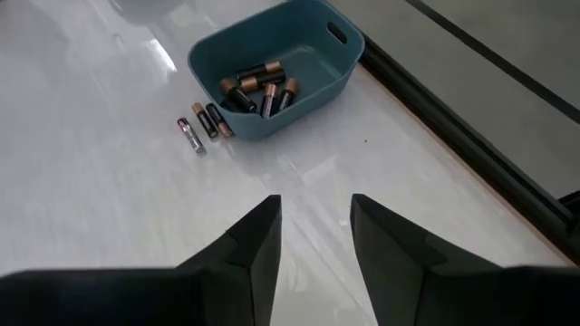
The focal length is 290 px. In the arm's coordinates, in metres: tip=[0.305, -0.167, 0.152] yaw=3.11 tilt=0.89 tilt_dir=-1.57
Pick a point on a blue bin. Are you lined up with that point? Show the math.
Blue bin: pixel (311, 80)
Where the gripper would land, going straight down: (308, 279)
Error right in the image ≈ 0.008 m
Error up in the image ≈ 0.207 m
Image right, in the arm's axes = (cos(yaw), sin(yaw)) = (cos(3.11), sin(3.11)) = (-1.000, 0.032)
Image up, in the arm's axes = (-sin(yaw), cos(yaw)) = (-0.032, -1.000)
Move = error right × image right + error up × image up = 0.008 × (-1.000, 0.032) + 0.207 × (-0.032, -1.000) = (-0.015, -0.207) m
Target = tip + move = (0.305, -0.167) + (-0.015, -0.207) = (0.290, -0.374) m
Length of the move = √((-0.015)² + (-0.207)²) = 0.208 m
Lined up (within 0.02 m)? 0.208 ≥ 0.02, so no
